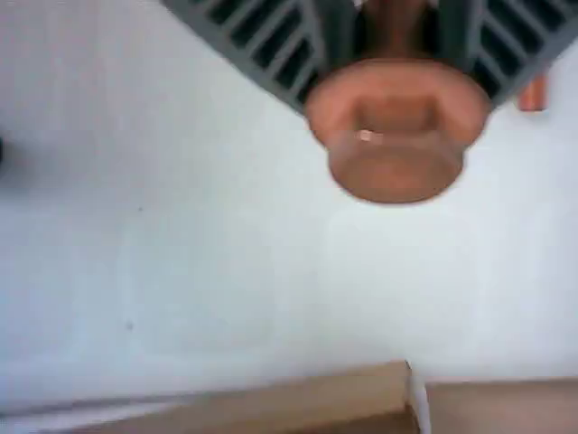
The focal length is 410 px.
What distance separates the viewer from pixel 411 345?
0.920ft

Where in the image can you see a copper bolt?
(394, 136)

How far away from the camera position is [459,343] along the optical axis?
281 millimetres

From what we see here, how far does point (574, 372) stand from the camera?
0.280 m

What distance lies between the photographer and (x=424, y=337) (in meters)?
0.281

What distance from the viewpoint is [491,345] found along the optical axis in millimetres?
282

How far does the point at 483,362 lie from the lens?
0.282m

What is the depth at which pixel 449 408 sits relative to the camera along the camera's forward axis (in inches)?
11.00

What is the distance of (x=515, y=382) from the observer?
0.924ft

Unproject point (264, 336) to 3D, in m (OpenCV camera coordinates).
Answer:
(-0.010, 0.084, 0.278)

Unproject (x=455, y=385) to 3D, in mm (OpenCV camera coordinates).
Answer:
(120, 118, 281)
